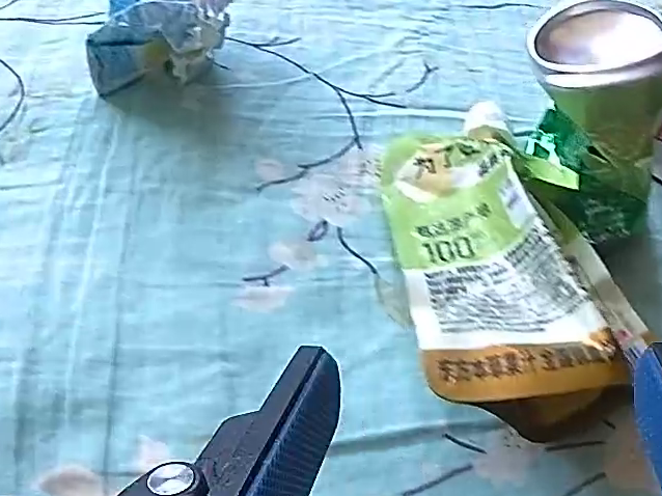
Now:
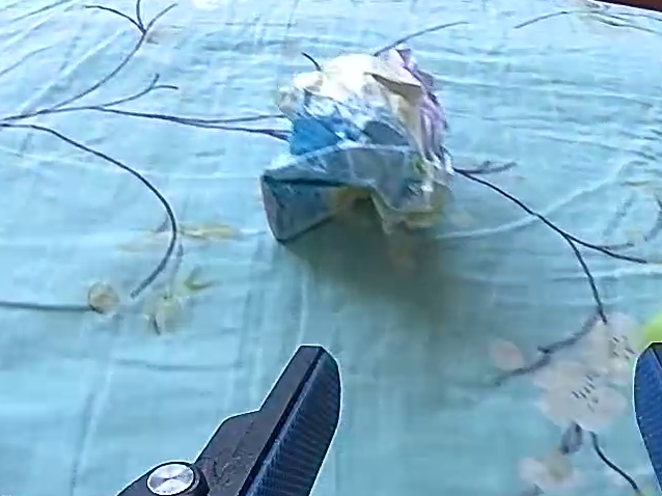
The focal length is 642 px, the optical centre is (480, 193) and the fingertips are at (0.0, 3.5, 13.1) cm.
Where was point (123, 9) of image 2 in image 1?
out of view
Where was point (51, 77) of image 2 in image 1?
out of view
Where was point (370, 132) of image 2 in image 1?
out of view
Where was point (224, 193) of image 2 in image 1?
[62, 66]
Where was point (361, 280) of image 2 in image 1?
[159, 119]
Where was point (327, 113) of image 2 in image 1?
out of view
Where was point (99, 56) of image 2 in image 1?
out of view
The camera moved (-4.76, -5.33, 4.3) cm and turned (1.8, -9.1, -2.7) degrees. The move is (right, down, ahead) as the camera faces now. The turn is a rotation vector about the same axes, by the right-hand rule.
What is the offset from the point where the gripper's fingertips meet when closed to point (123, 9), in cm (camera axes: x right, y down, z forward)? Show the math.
Same point in image 1: out of view, so can't triangulate
Depth by eye ≈ 26.8 cm
Right of the camera ≈ -17.3 cm
Down from the camera ≈ -8.9 cm
From the fingertips = (right, down, depth) - fingertips = (-17.3, -8.9, 26.8) - (0.0, 3.5, 13.1) = (-17.3, -12.4, 13.7) cm
If I closed now, would that point be between the fingertips? no
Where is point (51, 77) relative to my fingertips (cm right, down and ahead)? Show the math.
Same point in image 1: out of view, so can't triangulate
Depth by eye ≈ 22.8 cm
Right of the camera ≈ -18.5 cm
Down from the camera ≈ -5.0 cm
From the fingertips = (right, down, depth) - fingertips = (-18.5, -5.0, 22.8) - (0.0, 3.5, 13.1) = (-18.5, -8.5, 9.7) cm
If I closed now, would that point be between the fingertips? no
